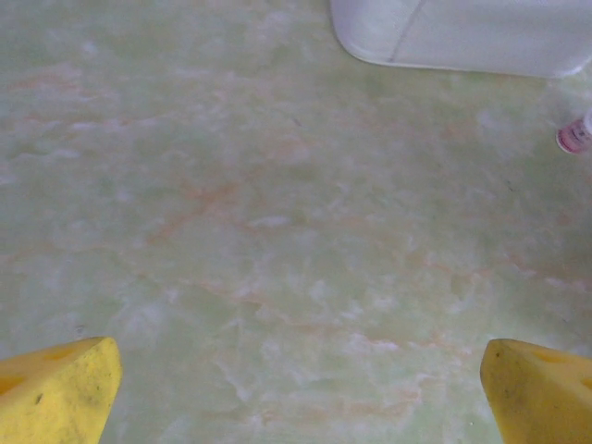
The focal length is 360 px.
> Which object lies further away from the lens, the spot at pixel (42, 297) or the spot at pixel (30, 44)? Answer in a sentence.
Depth comparison of the spot at pixel (42, 297) and the spot at pixel (30, 44): the farther is the spot at pixel (30, 44).
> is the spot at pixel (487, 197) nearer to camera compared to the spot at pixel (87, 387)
Nope
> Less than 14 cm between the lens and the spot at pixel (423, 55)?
Nope
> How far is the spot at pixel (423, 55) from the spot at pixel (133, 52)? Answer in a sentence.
Taking depth into account, the spot at pixel (423, 55) and the spot at pixel (133, 52) are 24.4 cm apart.
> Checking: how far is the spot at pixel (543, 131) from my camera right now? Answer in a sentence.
The spot at pixel (543, 131) lies at roughly 33.0 cm from the camera.
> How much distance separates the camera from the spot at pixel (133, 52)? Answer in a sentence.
In this image, the depth of the spot at pixel (133, 52) is roughly 29.8 cm.
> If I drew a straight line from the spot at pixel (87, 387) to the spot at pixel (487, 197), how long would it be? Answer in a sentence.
The straight-line distance between the spot at pixel (87, 387) and the spot at pixel (487, 197) is 31.1 cm.
